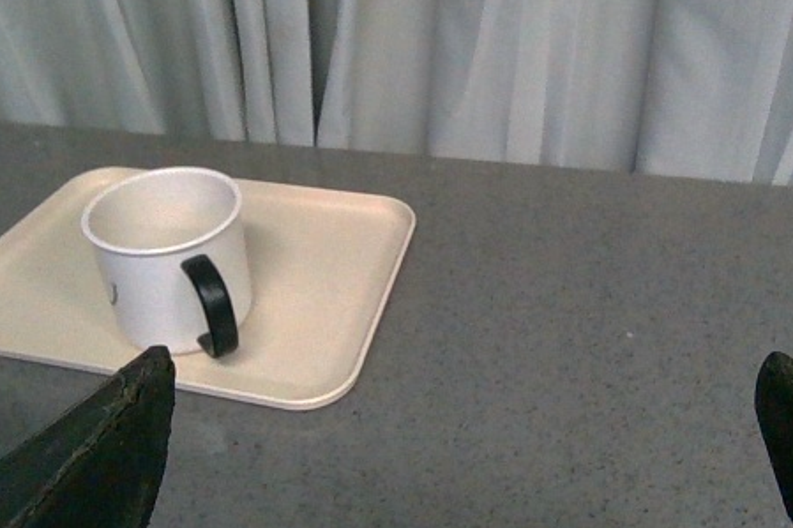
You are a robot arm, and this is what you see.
the mug at (163,230) grasp width: 8 centimetres.
length of the mug at (163,230): 12 centimetres.
